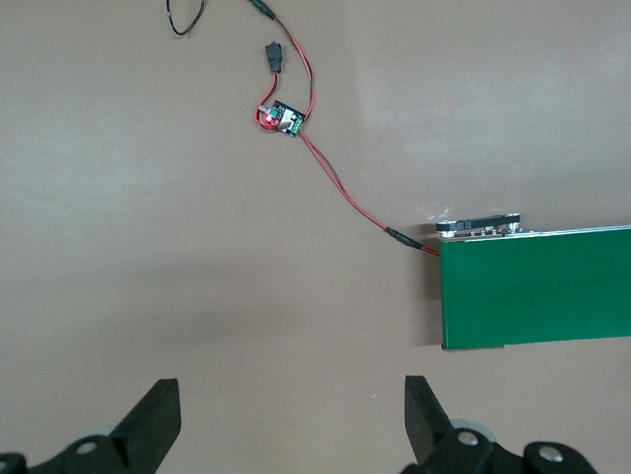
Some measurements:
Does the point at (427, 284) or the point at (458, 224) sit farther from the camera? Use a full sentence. Comparing how far the point at (427, 284) and the point at (458, 224) are from the camera, the farther is the point at (427, 284).
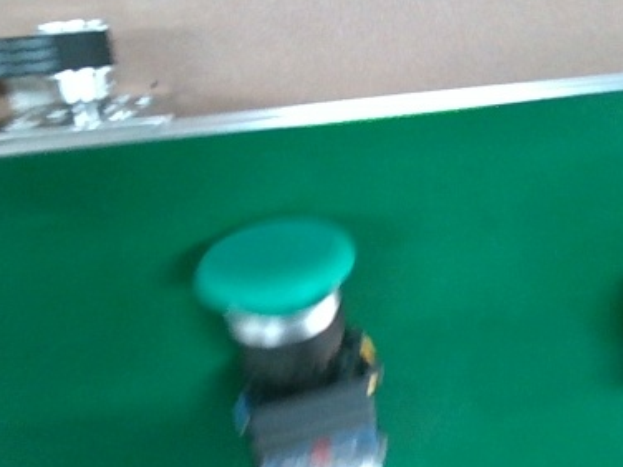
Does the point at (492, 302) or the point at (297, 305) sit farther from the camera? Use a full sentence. Comparing how far the point at (492, 302) and the point at (297, 305) are from the camera, the farther is the point at (492, 302).
